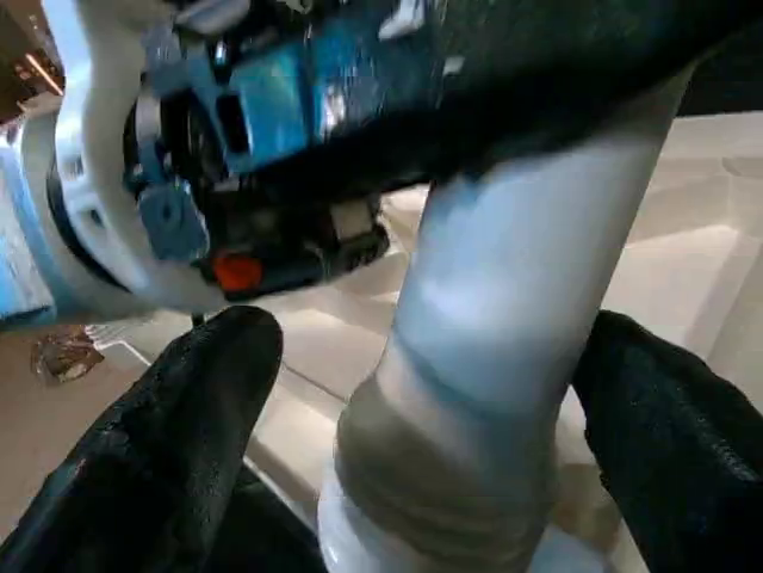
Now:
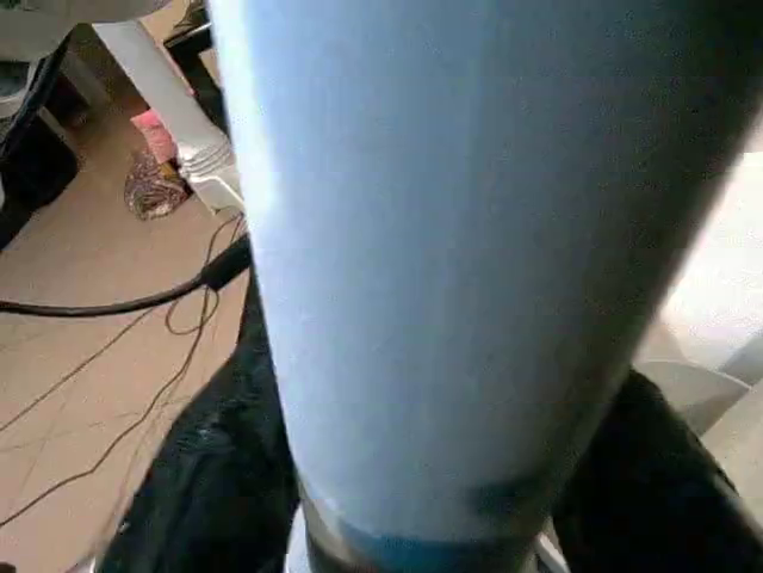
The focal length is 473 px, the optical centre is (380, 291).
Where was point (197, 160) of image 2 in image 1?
[98, 328]
